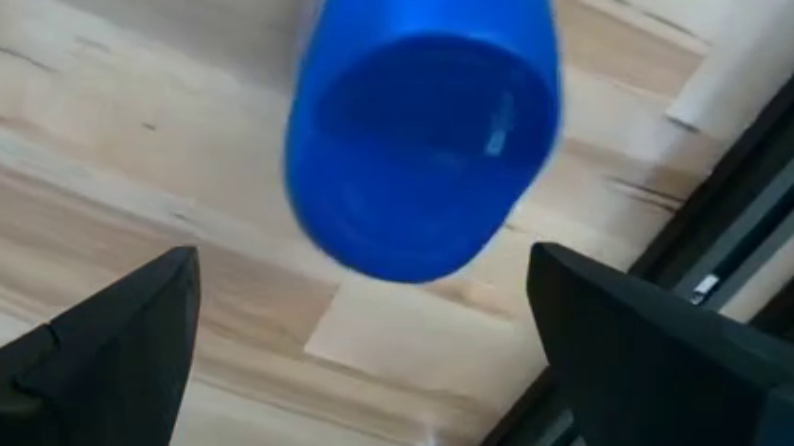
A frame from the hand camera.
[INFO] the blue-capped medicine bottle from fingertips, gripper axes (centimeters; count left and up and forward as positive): [-0.9, 3.3, 0.8]
